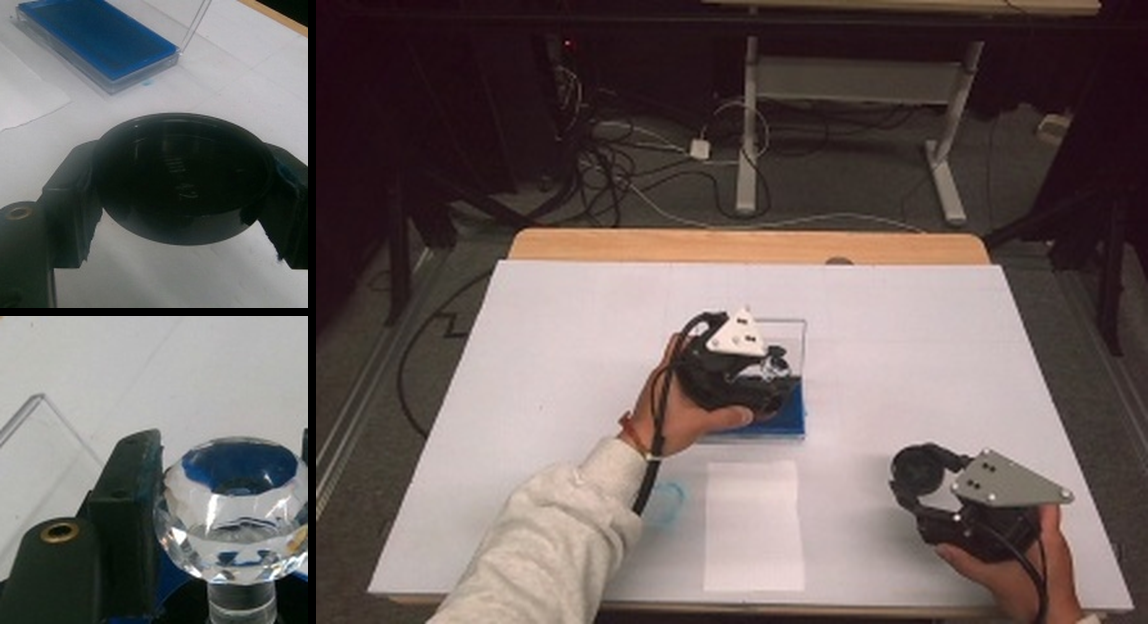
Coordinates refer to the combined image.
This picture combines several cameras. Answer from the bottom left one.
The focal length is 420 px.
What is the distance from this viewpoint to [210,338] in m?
0.324

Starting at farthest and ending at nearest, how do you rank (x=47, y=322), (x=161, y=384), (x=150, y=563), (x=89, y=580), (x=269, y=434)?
1. (x=47, y=322)
2. (x=161, y=384)
3. (x=269, y=434)
4. (x=150, y=563)
5. (x=89, y=580)

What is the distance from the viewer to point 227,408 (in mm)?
276

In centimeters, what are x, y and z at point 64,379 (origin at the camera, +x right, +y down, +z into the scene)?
(-6.3, -6.6, 32.0)

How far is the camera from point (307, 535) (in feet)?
0.274

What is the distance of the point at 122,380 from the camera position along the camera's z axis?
30.9 cm

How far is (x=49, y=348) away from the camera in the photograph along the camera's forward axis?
34.6 centimetres

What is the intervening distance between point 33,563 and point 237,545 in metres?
0.038

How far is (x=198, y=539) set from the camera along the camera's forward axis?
86 millimetres

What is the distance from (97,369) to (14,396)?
0.062 metres

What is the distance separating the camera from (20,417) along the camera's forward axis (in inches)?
6.58

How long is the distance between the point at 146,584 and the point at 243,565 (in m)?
0.020

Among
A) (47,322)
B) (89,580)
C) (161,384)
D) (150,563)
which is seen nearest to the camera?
(89,580)

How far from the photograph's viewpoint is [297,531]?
0.083 metres

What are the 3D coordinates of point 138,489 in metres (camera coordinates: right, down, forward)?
(-0.003, 0.004, 0.084)

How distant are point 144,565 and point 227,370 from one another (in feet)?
0.780

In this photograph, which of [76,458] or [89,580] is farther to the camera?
[76,458]

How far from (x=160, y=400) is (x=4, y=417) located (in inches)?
4.21

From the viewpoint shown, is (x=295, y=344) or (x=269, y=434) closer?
(x=269, y=434)

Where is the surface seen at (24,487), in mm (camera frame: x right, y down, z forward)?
(-75, 11, 258)

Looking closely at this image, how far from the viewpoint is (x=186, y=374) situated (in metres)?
0.301

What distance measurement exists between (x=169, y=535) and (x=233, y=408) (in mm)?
199
